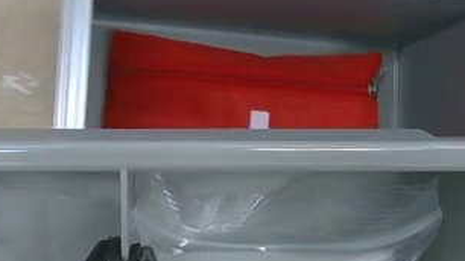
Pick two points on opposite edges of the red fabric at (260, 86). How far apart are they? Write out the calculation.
True size ~ 17.3 cm
Edge pixels: (108, 79), (368, 92)
Size in pixels = sqrt((368 - 108)**2 + (92 - 79)**2) = 260 px
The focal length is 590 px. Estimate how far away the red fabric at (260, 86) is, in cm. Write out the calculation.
Depth = focal length * true size / size in pixels = 590 * 17.3 / 260 = 39.3 cm
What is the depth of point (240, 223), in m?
0.15
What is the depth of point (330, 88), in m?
0.39
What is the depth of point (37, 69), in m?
0.40
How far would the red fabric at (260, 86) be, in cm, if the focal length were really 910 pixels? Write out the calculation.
Depth = focal length * true size / size in pixels = 910 * 17.3 / 260 = 60.5 cm
